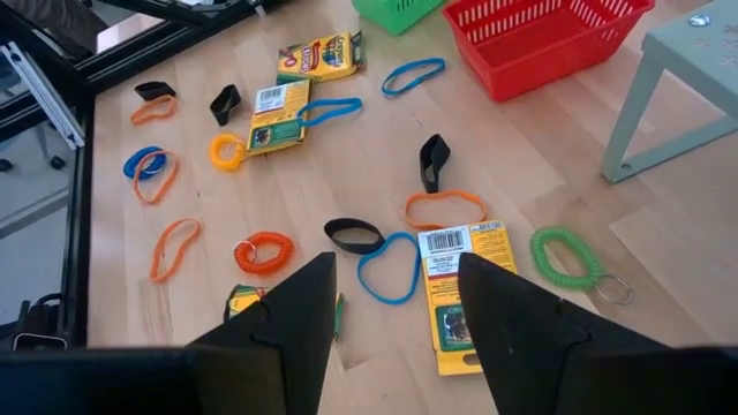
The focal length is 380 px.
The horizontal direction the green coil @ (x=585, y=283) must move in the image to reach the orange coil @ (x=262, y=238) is left.
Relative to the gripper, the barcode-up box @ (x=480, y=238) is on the right.
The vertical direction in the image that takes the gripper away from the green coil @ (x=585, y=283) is up.
